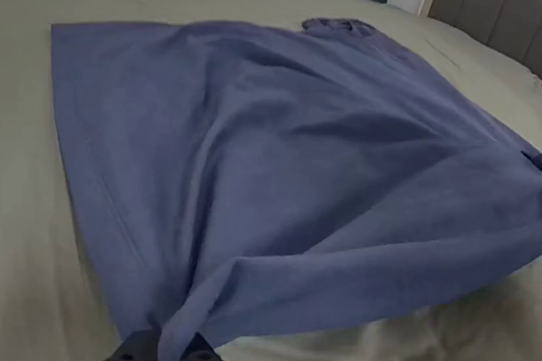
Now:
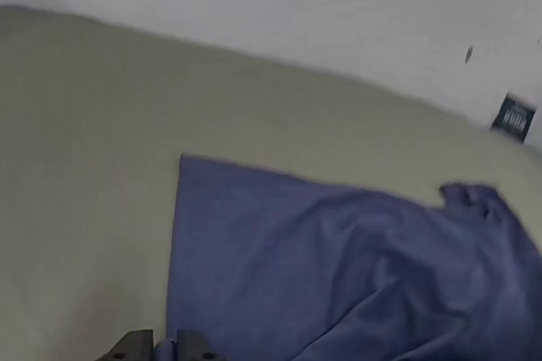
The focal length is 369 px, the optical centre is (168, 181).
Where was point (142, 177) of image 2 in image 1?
[15, 50]
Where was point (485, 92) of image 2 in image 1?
out of view
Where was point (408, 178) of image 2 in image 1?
[269, 18]
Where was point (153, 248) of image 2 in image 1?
[36, 88]
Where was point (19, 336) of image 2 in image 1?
out of view
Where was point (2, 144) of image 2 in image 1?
out of view
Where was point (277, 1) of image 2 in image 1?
out of view
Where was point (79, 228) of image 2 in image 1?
out of view
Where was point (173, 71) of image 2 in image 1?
out of view
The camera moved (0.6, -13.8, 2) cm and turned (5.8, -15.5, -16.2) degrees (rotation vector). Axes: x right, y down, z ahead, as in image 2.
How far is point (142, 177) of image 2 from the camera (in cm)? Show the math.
Same point in image 1: (15, 50)
Lens distortion: too large to triangulate
Depth by eye ≈ 42.2 cm
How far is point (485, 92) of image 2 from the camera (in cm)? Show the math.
Same point in image 1: out of view, so can't triangulate
Depth by eye ≈ 85.5 cm
